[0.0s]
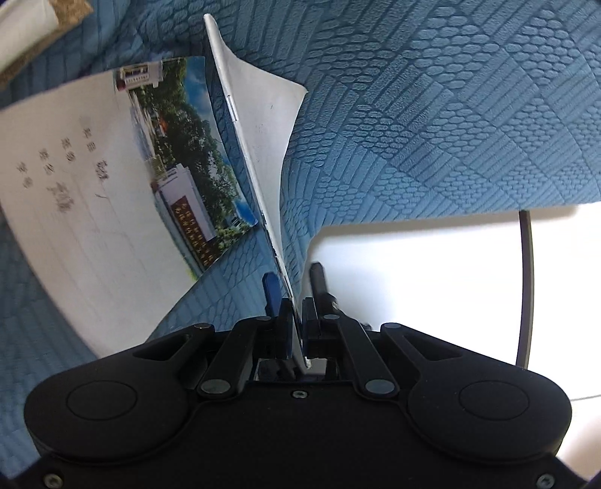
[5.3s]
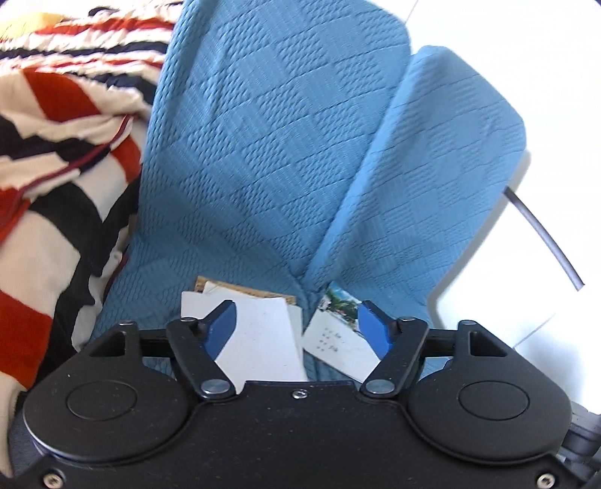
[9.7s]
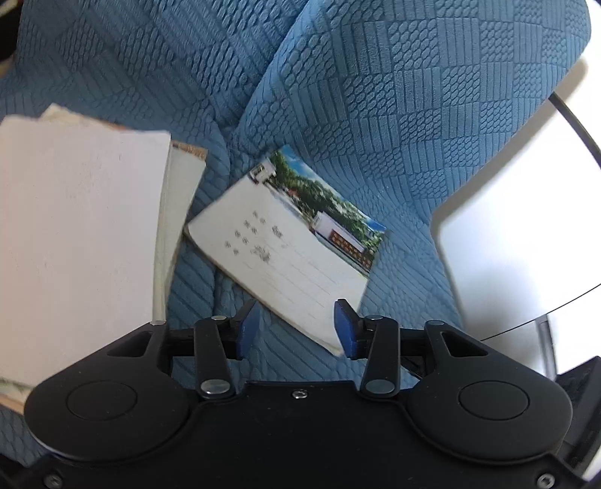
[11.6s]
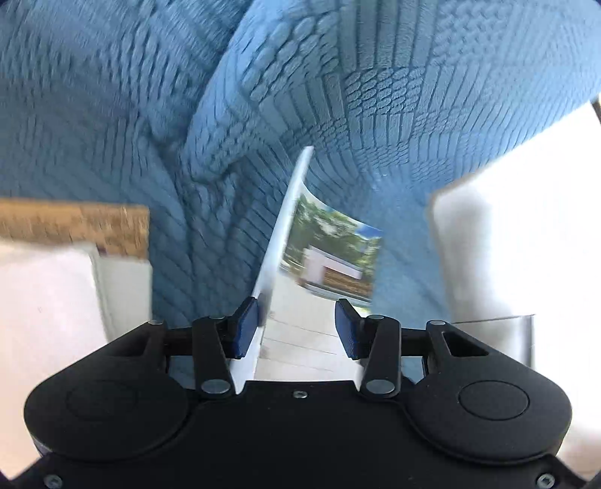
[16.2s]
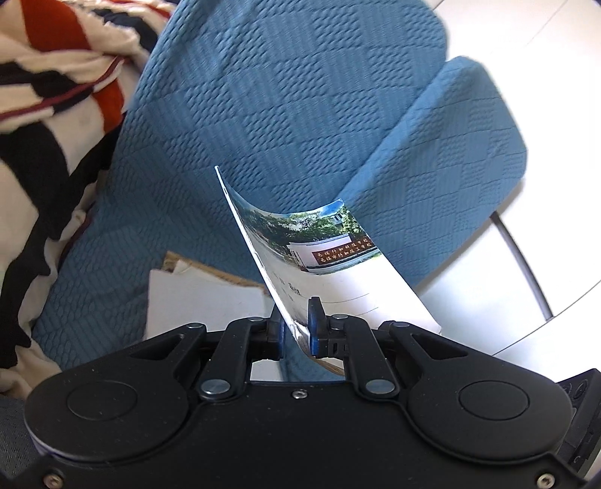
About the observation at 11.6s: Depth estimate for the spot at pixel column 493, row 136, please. 10.1 in
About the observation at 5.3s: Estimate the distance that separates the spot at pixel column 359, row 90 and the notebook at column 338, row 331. 16.9 in
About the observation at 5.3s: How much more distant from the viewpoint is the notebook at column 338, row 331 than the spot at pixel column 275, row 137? 3.9 in
